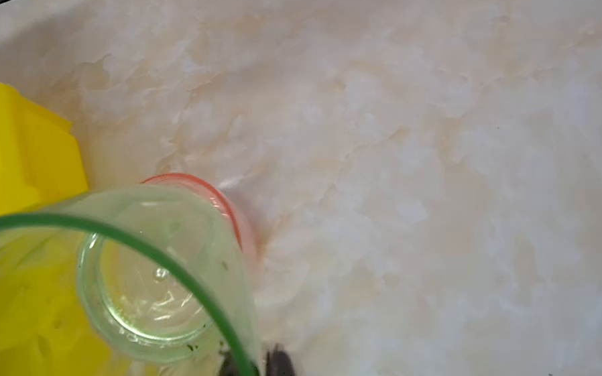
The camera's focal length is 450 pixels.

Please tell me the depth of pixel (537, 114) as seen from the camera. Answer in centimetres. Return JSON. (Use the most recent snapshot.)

{"estimate_cm": 31.9}

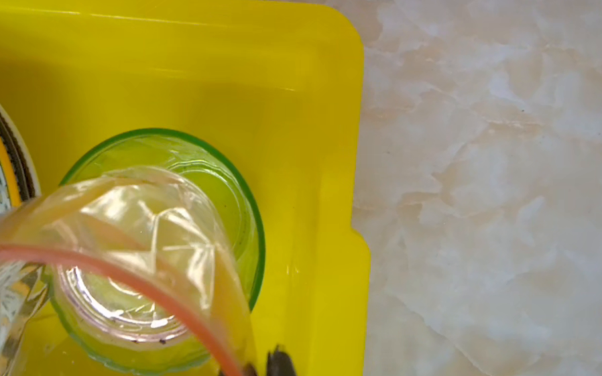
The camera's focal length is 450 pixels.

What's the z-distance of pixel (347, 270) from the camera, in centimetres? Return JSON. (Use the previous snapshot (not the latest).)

{"estimate_cm": 32.5}

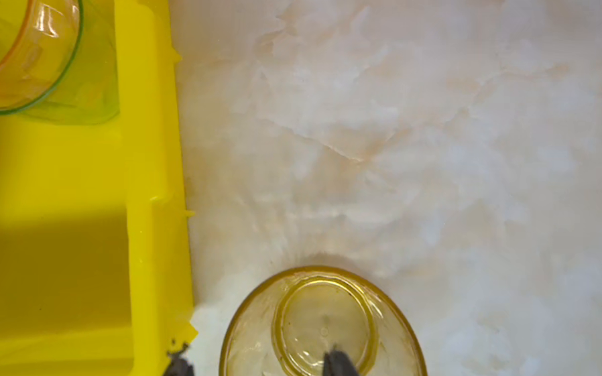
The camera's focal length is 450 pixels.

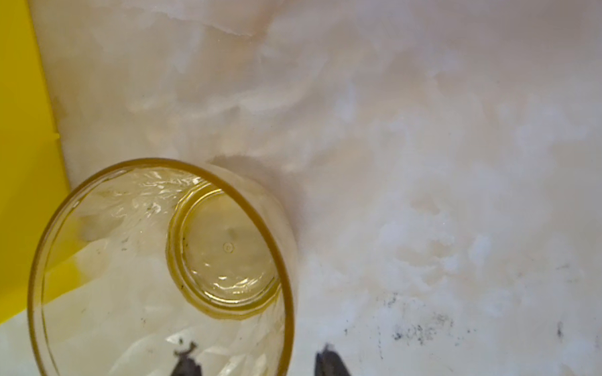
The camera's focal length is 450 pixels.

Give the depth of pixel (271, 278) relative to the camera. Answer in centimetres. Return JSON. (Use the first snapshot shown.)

{"estimate_cm": 33.1}

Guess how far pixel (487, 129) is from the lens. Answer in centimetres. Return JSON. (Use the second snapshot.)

{"estimate_cm": 26.9}

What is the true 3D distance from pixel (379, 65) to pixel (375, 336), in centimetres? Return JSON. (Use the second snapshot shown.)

{"estimate_cm": 14.3}

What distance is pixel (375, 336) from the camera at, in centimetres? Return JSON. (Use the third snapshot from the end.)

{"estimate_cm": 27.0}

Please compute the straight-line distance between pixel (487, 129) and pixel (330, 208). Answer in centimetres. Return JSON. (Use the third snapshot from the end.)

{"estimate_cm": 14.5}

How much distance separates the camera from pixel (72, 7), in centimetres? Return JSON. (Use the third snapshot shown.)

{"estimate_cm": 20.0}

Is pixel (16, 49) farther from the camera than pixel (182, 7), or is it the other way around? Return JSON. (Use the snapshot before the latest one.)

{"estimate": "pixel (182, 7)"}

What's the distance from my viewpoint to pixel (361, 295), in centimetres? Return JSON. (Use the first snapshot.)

{"estimate_cm": 32.2}

